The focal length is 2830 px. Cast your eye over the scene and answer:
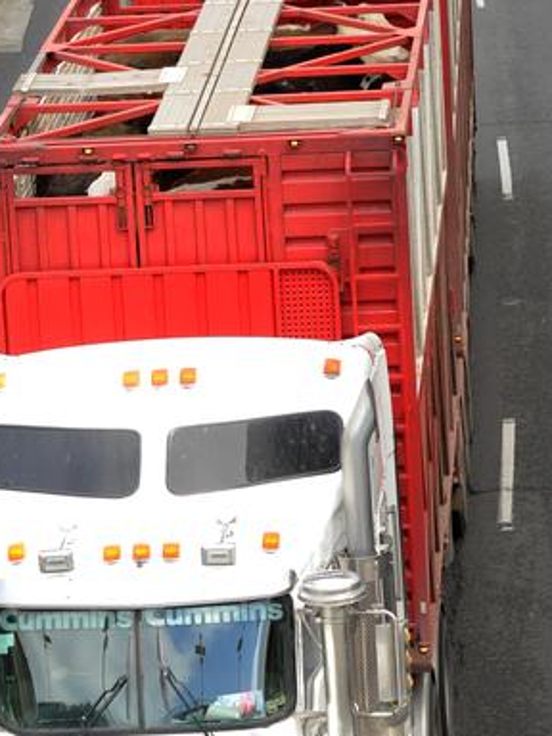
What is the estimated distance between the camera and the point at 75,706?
594 inches

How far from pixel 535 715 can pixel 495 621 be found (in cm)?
183

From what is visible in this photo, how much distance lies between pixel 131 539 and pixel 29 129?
204 inches

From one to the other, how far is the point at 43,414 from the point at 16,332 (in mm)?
1602

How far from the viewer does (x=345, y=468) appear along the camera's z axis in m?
15.6

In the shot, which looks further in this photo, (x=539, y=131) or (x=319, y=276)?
(x=539, y=131)

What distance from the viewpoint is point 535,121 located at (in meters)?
36.7

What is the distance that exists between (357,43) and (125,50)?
6.06ft

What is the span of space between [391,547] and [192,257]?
2278mm

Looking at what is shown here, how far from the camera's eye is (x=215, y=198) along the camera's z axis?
1782cm

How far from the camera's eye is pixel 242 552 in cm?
1554

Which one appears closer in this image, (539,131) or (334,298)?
(334,298)

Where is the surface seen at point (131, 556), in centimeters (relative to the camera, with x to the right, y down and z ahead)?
(-79, 103, 1541)

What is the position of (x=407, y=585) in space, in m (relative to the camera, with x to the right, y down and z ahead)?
(0.86, 1.42, 18.46)

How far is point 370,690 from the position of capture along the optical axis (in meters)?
15.1

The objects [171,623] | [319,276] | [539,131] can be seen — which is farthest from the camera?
[539,131]

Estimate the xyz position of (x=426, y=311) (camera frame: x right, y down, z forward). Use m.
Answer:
(1.04, -0.39, 19.67)

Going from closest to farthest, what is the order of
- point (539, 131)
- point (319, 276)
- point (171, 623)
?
point (171, 623)
point (319, 276)
point (539, 131)

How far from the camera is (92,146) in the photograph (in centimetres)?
1812

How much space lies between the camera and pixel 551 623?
73.7ft

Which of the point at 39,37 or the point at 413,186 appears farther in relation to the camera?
the point at 39,37

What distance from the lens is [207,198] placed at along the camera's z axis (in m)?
17.8

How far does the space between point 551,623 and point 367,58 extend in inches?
186
